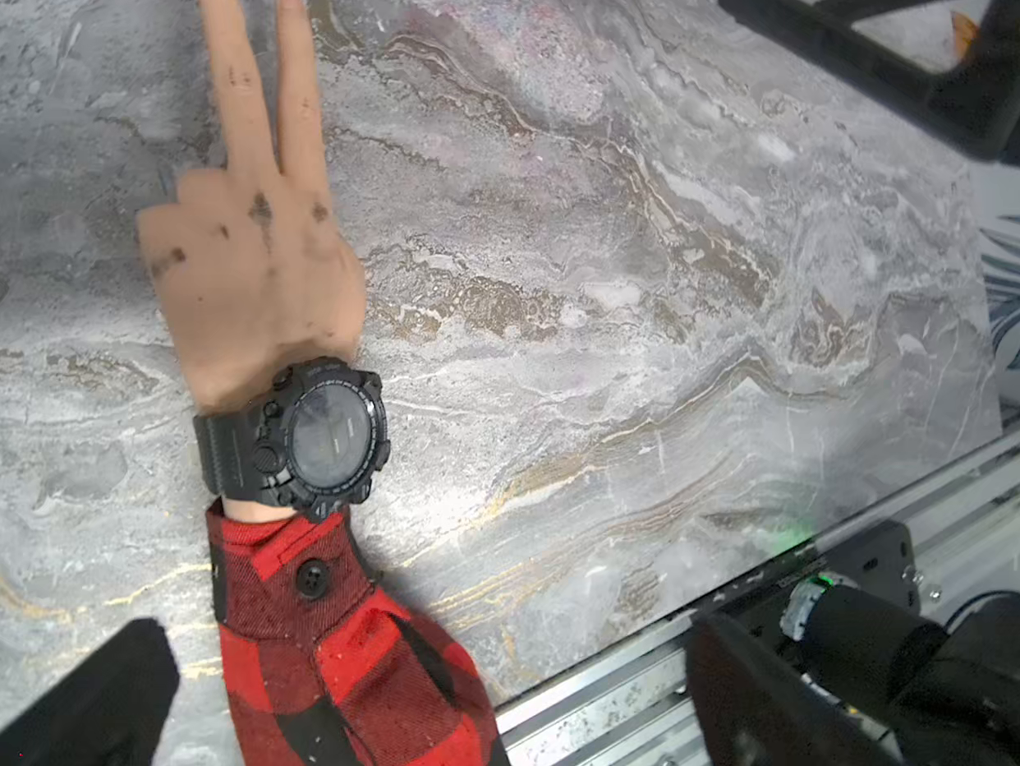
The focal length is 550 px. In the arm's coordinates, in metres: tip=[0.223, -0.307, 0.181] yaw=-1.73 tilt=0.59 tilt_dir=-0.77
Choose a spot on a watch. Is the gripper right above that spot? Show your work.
Watch: pixel (298, 450)
Spot straight below the gripper: (322, 495)
Gap right in the image ≈ -0.009 m
Gap up in the image ≈ 0.016 m
Image right, in the arm's axes = (cos(yaw), sin(yaw)) = (cos(-1.73), sin(-1.73)) = (-0.159, -0.987)
Image up, in the arm's axes = (-sin(yaw), cos(yaw)) = (0.987, -0.159)
Move = gap right × image right + gap up × image up = -0.009 × (-0.159, -0.987) + 0.016 × (0.987, -0.159) = (0.017, 0.006) m
Target = tip + move = (0.223, -0.307) + (0.017, 0.006) = (0.240, -0.301) m
Length of the move = √(0.017² + 0.006²) = 0.018 m
Lined up (within 0.02 m)? 0.018 < 0.02, so yes
